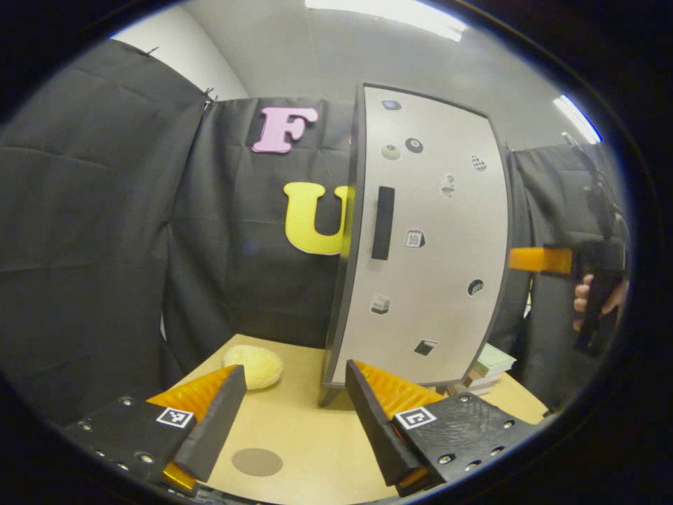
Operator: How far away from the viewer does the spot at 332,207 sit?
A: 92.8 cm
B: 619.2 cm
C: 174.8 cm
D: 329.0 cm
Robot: A
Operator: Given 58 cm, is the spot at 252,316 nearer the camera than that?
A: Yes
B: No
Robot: B
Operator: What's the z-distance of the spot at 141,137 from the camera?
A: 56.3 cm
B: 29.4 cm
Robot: A
